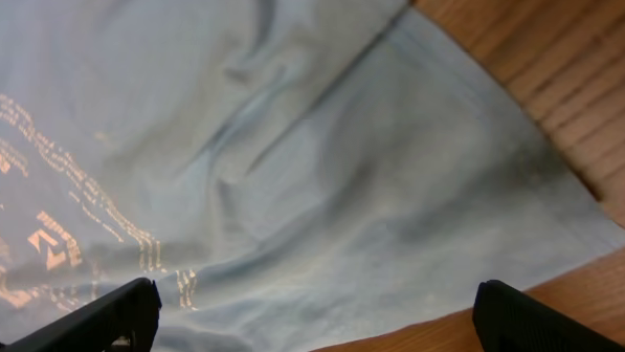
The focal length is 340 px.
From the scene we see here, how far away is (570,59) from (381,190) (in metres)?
0.097

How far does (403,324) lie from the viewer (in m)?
0.232

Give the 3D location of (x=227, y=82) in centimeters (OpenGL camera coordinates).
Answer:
(-4.4, 4.8, -17.4)

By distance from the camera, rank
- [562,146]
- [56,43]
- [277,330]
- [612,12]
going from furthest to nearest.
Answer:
[277,330], [56,43], [562,146], [612,12]

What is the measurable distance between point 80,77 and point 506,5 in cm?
22.4

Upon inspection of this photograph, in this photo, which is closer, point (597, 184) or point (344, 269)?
point (597, 184)

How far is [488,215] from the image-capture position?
0.561 feet

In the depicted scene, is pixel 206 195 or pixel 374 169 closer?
pixel 374 169

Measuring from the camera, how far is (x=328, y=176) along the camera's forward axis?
18.7 cm

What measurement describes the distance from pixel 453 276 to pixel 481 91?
0.361 ft

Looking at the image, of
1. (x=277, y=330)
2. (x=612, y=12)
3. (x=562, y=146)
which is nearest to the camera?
(x=612, y=12)

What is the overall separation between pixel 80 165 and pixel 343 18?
0.215m

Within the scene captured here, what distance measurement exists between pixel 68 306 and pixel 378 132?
0.404 meters

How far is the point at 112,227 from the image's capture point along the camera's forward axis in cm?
27.2

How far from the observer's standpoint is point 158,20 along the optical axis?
0.167m

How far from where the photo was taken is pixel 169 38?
171 millimetres

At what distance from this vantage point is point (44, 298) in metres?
0.383

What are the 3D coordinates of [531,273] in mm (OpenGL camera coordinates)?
(119, -53, -182)

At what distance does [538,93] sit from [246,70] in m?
0.130

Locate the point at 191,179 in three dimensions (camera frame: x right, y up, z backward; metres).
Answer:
(-0.078, -0.002, -0.219)

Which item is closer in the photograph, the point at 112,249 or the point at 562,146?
the point at 562,146

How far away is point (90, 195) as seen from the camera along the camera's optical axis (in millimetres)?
258

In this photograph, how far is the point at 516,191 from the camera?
0.160 metres
